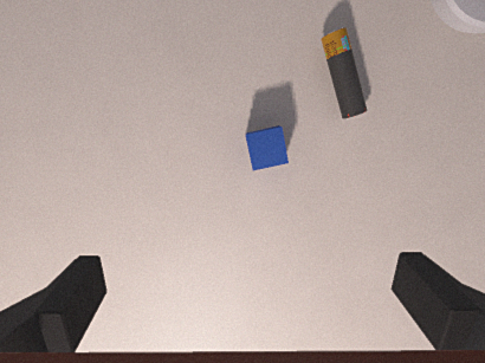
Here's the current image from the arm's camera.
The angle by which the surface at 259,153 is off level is 0 degrees.
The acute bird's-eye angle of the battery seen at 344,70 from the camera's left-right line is 70 degrees.
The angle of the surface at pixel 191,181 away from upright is 90 degrees.
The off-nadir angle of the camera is 12 degrees.
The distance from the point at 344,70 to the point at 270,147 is 8.6 cm.
